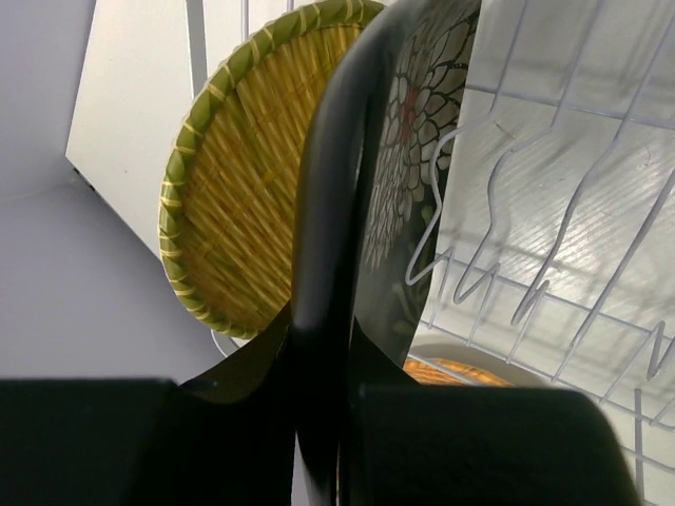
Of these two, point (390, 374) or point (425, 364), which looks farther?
point (425, 364)

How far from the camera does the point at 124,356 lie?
0.461m

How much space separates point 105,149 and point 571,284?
0.457 metres

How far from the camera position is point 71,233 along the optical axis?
50.1 centimetres

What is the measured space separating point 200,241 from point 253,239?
1.19 inches

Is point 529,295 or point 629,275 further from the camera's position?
point 529,295

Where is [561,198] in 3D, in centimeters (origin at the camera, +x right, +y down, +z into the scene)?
(13.5, -3.4, 24.6)

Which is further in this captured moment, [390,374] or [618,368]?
[618,368]

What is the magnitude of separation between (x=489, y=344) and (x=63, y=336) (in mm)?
429

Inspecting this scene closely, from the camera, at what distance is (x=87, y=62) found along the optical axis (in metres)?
0.391

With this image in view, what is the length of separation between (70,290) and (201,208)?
1.282 feet

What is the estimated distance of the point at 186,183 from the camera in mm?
158

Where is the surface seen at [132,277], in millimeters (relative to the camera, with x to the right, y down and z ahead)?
(-254, 28, 513)

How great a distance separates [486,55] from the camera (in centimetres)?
22.9

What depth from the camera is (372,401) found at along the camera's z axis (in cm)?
3.3

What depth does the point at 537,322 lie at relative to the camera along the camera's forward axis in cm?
29.0

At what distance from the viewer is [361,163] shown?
0.087 m
